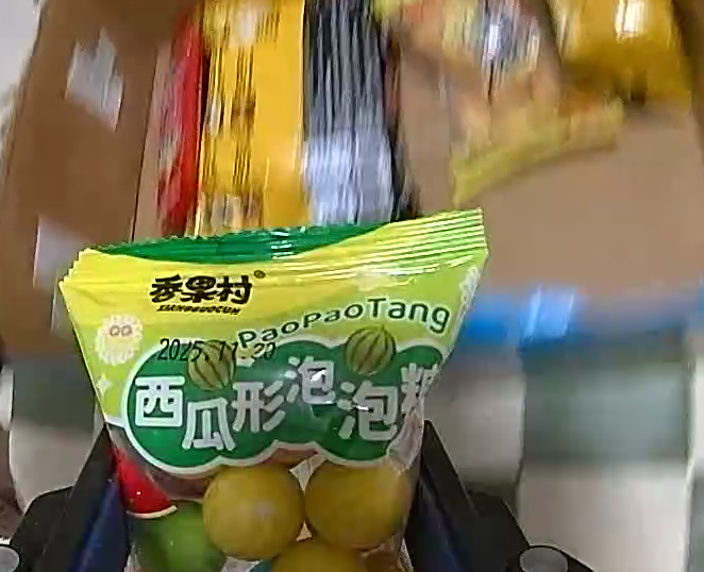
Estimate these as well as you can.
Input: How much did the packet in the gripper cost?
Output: Can't tell from the photo.
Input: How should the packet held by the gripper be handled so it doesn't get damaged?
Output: Grip it gently, without crushing or puncturing it.
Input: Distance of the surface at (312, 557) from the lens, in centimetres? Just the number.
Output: 9.5
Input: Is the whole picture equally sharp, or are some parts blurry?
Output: The packet in front is fairly sharp, while the box and packages behind it are blurred.
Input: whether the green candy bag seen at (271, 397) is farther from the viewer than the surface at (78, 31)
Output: no
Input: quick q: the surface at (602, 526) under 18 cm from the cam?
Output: no
